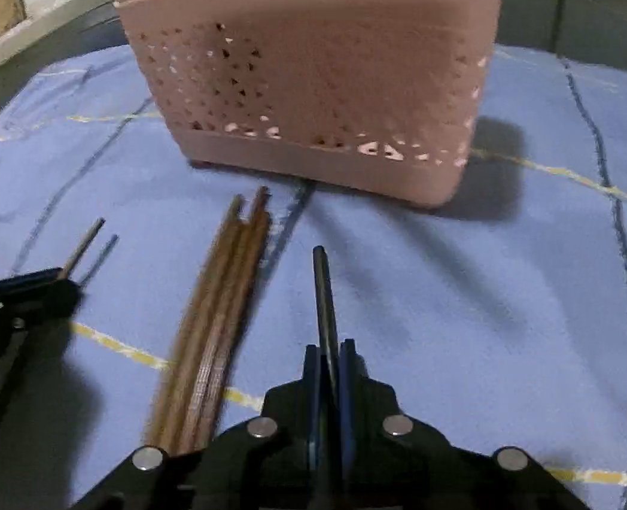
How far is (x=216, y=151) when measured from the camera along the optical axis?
0.185 metres

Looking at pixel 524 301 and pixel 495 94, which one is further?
pixel 495 94

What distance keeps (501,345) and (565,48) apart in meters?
0.794

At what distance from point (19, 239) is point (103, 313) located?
0.115 meters

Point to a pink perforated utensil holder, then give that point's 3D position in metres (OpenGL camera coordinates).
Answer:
(314, 96), at (0.000, 0.062, -0.134)

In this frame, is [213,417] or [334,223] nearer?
[213,417]

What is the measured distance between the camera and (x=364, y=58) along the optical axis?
11.3 cm

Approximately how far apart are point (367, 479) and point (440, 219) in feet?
0.386

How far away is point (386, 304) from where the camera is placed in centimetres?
13.8

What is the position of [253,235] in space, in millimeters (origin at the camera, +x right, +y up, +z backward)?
(-26, 9, -161)

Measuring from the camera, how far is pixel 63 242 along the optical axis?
18.2 centimetres

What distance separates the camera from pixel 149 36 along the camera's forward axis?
0.133 m

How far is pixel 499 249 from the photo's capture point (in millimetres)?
142

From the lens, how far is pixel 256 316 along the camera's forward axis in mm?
142

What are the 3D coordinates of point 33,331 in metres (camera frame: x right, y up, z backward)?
(-0.149, -0.039, -0.150)

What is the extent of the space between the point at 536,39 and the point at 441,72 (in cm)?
75.5

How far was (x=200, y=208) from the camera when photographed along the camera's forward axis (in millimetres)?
180

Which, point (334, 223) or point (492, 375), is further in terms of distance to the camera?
point (334, 223)

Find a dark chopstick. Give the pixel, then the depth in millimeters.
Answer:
[322,300], 135 millimeters
